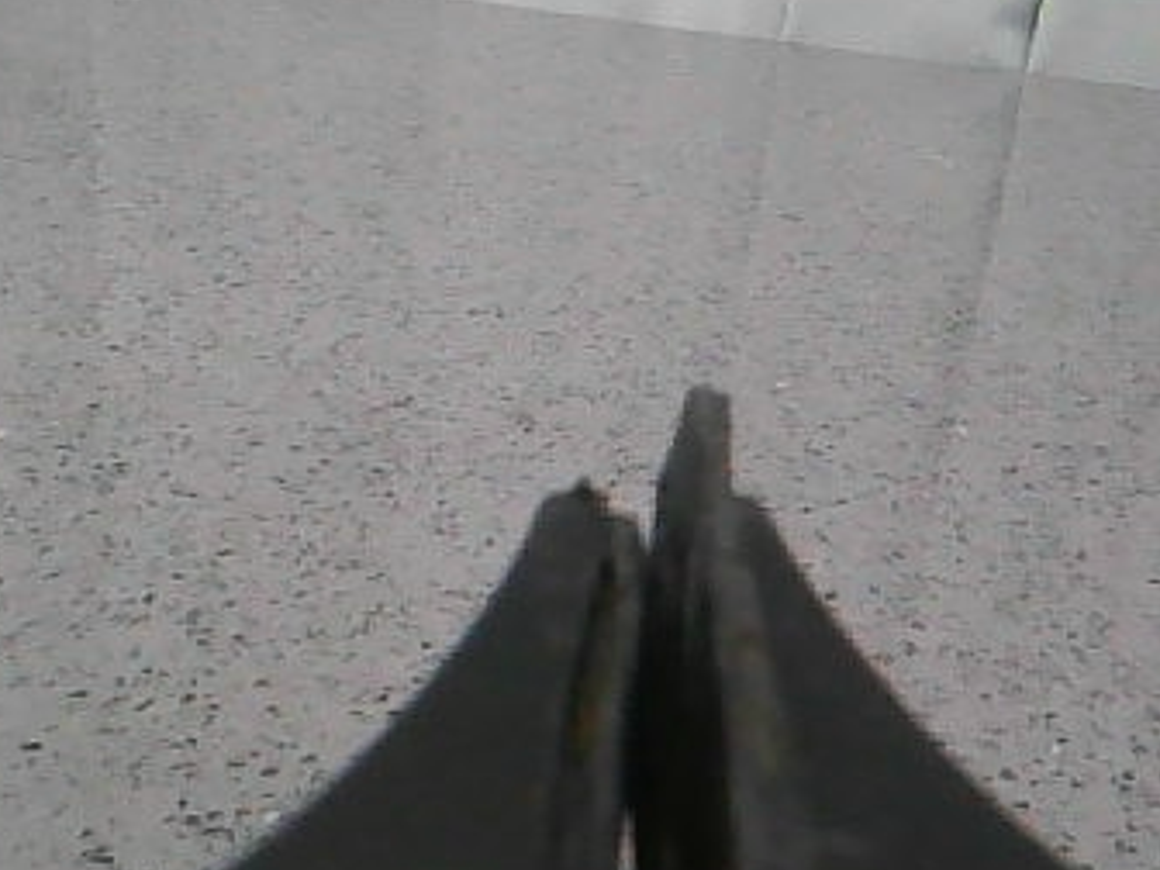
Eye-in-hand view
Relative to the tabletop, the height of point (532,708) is 12.1 cm.
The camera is 17.1 cm above the tabletop.
